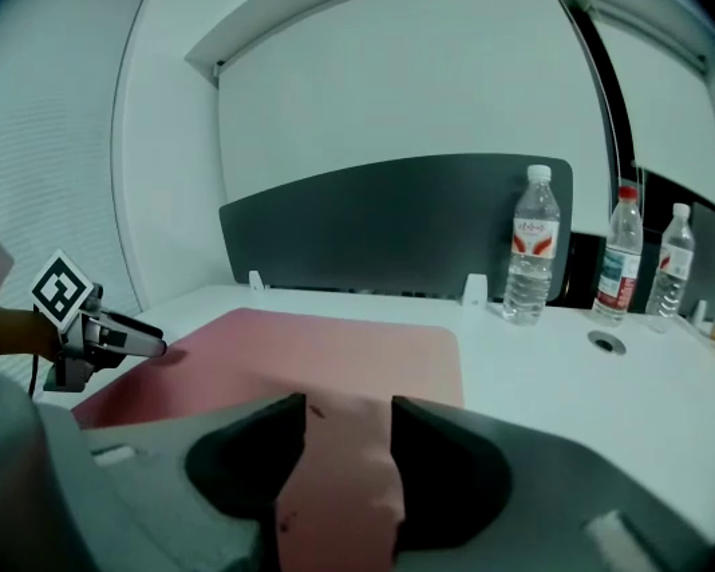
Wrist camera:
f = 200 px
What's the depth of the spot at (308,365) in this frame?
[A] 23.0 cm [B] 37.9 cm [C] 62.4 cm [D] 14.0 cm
A

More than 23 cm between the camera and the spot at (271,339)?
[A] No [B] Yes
B

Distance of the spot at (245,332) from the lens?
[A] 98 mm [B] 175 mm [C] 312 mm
C

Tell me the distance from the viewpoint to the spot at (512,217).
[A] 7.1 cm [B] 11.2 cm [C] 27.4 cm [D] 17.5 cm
C

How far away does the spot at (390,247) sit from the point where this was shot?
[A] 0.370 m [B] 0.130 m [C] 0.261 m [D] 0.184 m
A

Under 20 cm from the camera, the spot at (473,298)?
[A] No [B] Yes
A

